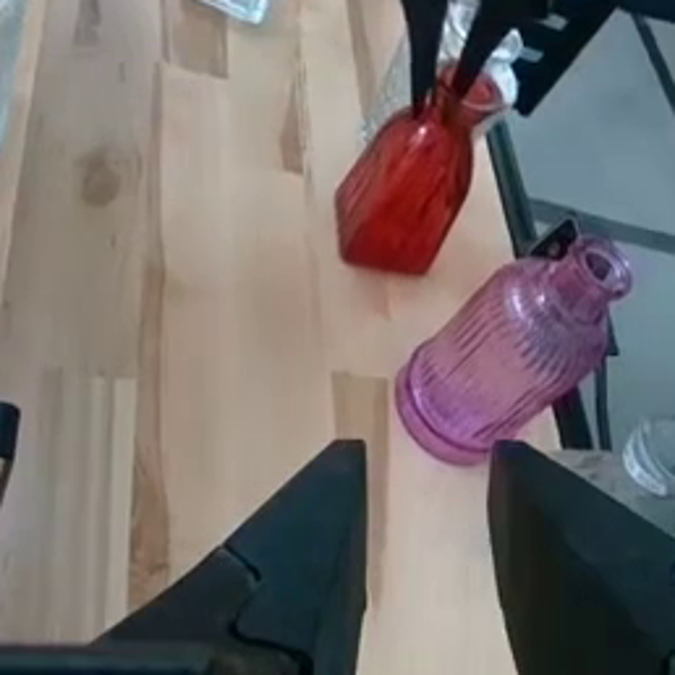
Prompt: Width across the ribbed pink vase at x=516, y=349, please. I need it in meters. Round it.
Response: Roughly 0.06 m.

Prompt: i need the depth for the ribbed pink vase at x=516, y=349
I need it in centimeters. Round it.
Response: Roughly 36 cm.

